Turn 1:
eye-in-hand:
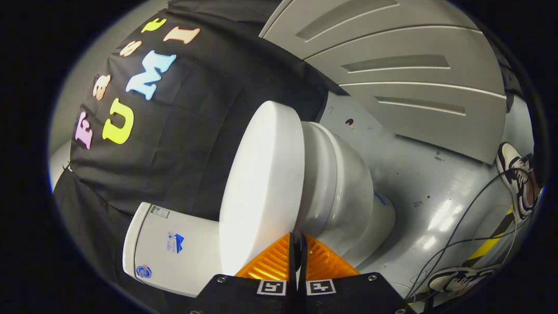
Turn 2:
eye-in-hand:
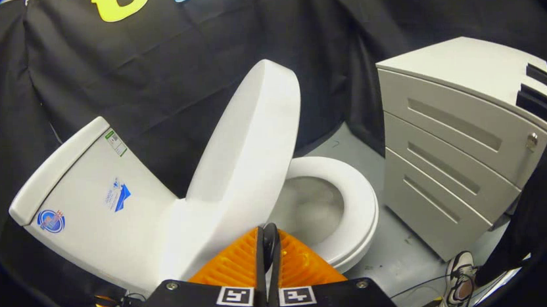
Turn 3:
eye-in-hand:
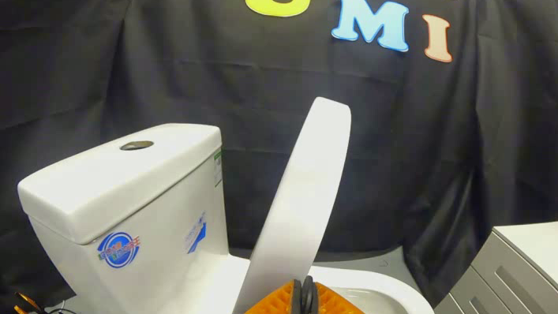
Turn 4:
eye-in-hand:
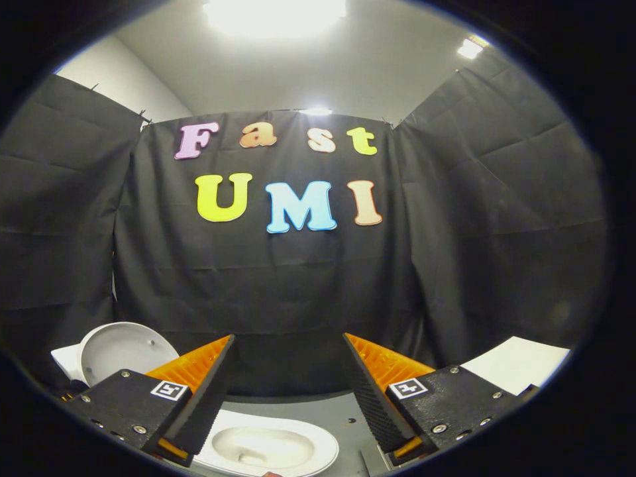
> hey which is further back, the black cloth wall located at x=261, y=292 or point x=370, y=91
point x=370, y=91
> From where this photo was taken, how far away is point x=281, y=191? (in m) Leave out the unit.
1.13
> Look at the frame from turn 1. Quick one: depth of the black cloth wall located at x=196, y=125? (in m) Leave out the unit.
0.92
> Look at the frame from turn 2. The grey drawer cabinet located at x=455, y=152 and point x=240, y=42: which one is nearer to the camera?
grey drawer cabinet located at x=455, y=152
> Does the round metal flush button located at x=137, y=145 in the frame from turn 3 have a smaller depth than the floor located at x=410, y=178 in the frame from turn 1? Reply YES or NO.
YES
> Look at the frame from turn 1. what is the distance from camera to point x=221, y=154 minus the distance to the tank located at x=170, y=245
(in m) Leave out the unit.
0.68
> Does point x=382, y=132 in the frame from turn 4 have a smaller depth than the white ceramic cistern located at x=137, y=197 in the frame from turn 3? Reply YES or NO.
NO
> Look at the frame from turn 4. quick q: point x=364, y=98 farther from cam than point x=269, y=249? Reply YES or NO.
YES
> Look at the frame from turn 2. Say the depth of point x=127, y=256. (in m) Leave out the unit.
0.28
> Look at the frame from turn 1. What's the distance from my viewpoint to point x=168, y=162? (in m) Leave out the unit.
0.92
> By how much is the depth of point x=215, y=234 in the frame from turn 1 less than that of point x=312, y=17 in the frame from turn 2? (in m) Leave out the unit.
0.46
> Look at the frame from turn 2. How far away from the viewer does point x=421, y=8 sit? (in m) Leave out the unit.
0.48
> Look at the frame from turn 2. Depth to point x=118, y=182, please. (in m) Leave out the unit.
0.36
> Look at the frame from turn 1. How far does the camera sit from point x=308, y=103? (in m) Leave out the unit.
1.11
